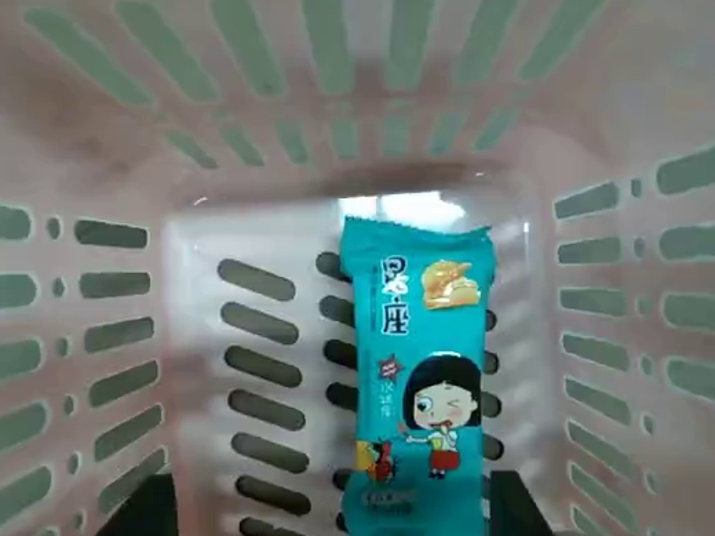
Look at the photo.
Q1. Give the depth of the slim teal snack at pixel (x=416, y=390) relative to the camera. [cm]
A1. 18.5 centimeters

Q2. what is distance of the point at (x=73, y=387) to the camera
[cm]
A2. 15.2 centimeters

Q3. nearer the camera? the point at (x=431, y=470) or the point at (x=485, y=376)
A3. the point at (x=431, y=470)

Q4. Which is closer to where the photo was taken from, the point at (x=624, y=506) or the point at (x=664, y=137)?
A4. the point at (x=664, y=137)

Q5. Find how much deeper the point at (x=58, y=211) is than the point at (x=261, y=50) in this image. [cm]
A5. 3.6 centimeters

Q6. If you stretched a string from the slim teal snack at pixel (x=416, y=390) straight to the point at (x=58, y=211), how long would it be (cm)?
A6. 12.5 centimeters

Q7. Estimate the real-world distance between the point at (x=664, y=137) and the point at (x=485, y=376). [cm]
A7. 12.1 centimeters

